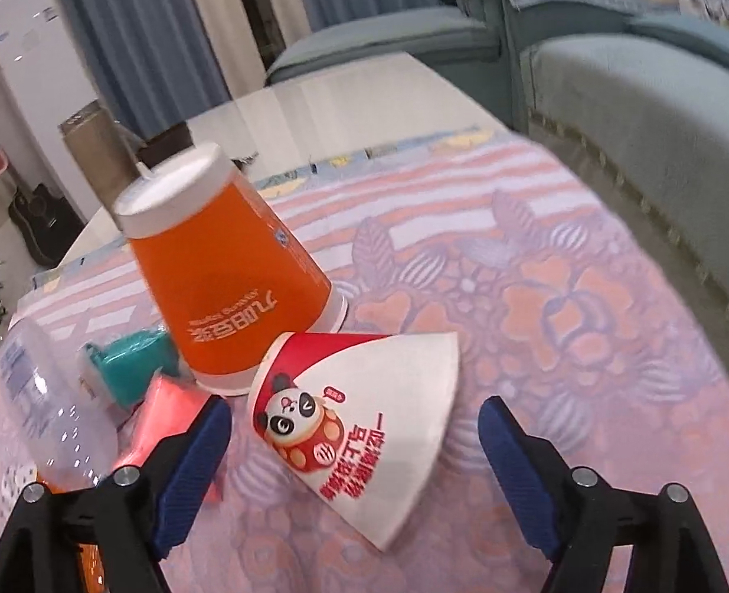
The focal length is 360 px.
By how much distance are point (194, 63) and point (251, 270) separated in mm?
2182

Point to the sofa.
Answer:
[684,121]

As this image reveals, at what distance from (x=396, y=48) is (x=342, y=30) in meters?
0.592

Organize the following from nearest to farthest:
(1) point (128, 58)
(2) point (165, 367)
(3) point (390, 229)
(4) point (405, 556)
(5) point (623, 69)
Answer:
1. (4) point (405, 556)
2. (2) point (165, 367)
3. (3) point (390, 229)
4. (5) point (623, 69)
5. (1) point (128, 58)

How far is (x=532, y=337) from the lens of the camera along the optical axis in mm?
166

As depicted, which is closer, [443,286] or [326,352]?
[326,352]

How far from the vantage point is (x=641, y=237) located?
52.3 centimetres

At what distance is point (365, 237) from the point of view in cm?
25.1

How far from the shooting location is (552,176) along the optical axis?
0.817 feet

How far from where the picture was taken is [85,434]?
0.448ft

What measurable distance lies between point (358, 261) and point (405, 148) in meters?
0.174

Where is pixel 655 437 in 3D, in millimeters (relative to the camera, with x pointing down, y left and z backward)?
(60, -128, -112)

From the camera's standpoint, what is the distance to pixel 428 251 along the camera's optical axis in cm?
22.5

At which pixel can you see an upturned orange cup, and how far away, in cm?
(224,280), 14.3 cm

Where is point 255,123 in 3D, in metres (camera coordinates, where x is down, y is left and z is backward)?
(-0.314, 0.195, -0.587)

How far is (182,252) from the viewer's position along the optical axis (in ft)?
0.418

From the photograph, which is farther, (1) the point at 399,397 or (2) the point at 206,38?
(2) the point at 206,38

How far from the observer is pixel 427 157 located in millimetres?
315
